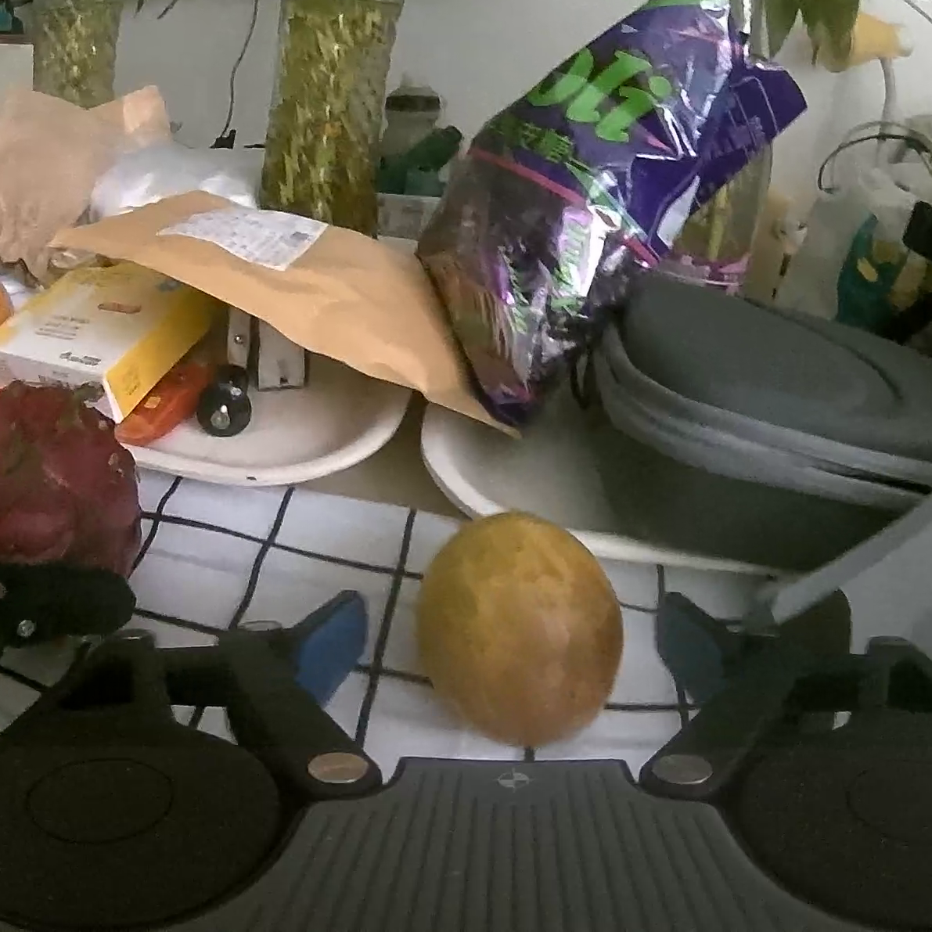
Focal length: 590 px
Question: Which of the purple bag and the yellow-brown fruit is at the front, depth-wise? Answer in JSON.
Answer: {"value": "yellow-brown fruit"}

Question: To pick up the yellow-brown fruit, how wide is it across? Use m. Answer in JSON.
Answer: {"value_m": 0.057}

